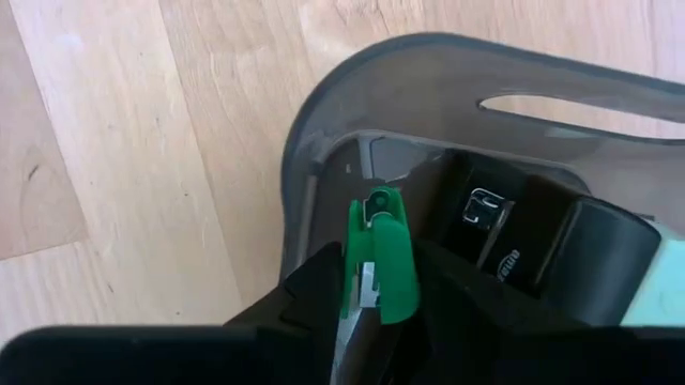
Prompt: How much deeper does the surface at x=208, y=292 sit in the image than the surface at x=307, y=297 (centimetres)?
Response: 6

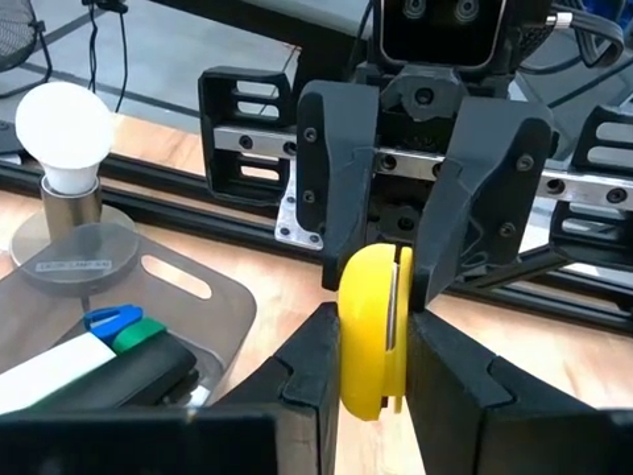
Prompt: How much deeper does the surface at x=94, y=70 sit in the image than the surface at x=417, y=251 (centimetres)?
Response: 202

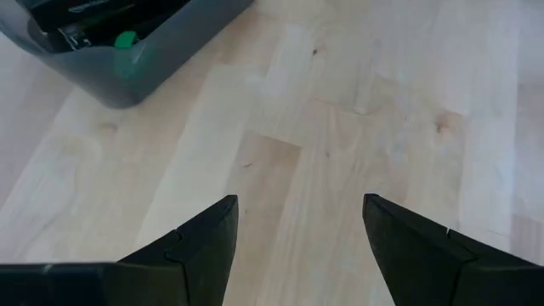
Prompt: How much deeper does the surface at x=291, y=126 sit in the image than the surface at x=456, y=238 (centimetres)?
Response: 16

